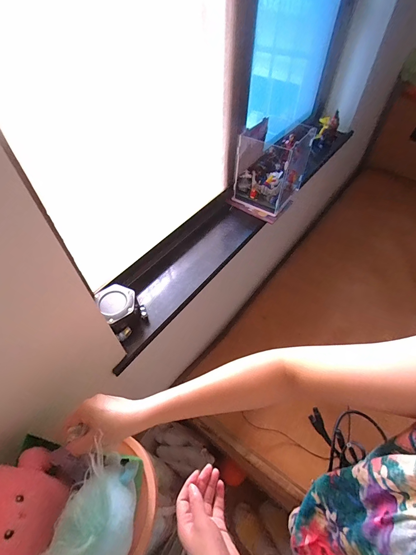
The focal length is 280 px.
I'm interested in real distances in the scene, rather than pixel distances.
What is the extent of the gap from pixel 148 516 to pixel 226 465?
2.765 ft

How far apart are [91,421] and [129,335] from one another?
301 millimetres

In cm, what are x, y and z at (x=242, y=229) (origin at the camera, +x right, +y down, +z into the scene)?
(11.7, -16.4, 96.2)

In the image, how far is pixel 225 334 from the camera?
1365mm

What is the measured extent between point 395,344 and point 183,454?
1053 mm

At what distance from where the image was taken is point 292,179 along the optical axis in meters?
1.049

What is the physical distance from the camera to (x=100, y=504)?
338 millimetres

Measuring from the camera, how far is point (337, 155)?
151.8 cm

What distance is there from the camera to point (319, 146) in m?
1.332

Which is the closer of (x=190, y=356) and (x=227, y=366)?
(x=227, y=366)

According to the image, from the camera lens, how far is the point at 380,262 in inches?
56.55

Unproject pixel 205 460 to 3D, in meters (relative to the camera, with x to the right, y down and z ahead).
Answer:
(-0.010, 0.719, 1.103)

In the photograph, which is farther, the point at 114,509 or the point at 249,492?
the point at 249,492

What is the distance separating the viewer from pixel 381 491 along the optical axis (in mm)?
297

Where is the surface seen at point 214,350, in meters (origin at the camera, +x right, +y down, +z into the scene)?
(0.031, 0.345, 1.329)

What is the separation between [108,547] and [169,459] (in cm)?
85.0

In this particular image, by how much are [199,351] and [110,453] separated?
0.856 meters

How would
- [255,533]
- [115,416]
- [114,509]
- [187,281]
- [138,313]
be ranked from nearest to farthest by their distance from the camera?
[114,509]
[115,416]
[138,313]
[187,281]
[255,533]

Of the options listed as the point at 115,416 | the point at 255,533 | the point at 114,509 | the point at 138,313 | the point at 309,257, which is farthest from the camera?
the point at 309,257

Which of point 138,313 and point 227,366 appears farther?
point 138,313

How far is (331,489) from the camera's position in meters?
0.385

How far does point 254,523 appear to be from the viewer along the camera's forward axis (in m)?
1.116

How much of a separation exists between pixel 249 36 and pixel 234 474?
1.536 m
